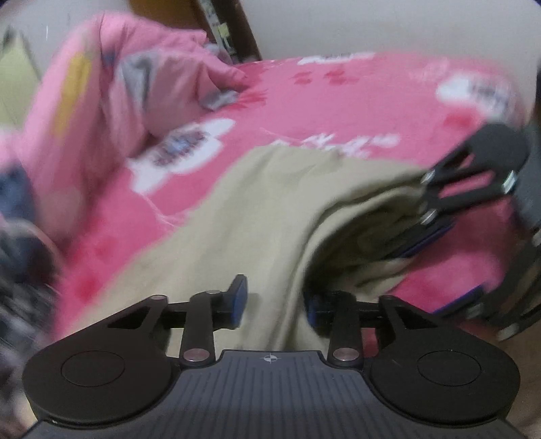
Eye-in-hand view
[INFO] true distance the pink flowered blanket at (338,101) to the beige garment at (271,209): 29.8 centimeters.
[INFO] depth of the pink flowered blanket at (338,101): 40.6 centimeters.
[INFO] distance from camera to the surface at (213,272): 19.3 centimeters.
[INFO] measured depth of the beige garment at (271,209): 22.7 centimeters.
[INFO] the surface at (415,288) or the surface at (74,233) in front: The surface at (415,288).
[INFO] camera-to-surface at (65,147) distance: 33.7 centimeters.
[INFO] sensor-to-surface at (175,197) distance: 35.8 centimeters.
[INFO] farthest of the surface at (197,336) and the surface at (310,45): The surface at (310,45).
